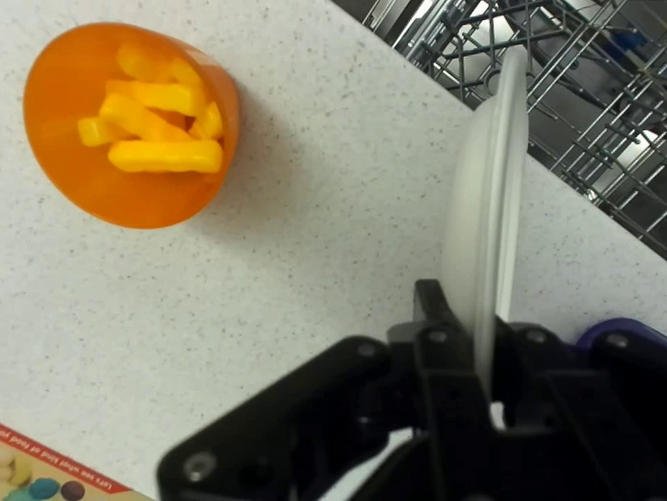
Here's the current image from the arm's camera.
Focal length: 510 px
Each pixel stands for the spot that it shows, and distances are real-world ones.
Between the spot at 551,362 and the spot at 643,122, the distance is 52.6 cm.
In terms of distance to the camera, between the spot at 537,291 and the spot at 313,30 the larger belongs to the spot at 537,291.
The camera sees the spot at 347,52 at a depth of 25.4 cm.
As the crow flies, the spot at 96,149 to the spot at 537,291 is 24.8 cm.
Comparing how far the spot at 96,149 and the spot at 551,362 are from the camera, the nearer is the spot at 551,362.
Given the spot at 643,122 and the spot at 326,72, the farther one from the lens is the spot at 643,122.
